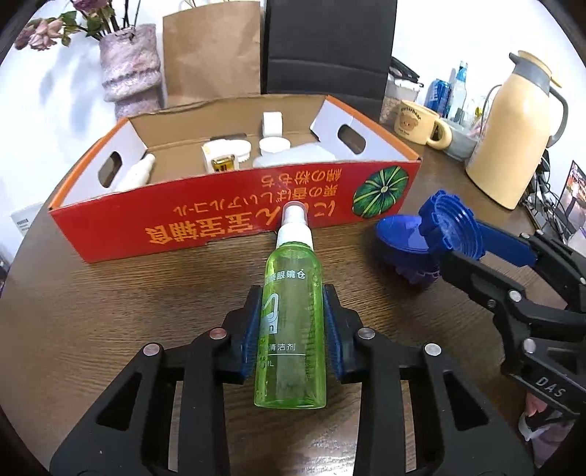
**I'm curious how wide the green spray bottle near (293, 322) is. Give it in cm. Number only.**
2.9

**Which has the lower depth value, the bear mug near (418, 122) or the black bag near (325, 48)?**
black bag

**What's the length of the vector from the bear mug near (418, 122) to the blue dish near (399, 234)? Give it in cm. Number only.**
35.6

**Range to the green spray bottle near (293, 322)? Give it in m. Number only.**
0.093

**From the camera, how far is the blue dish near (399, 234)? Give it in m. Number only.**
0.168

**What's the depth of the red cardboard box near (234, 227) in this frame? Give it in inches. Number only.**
6.7

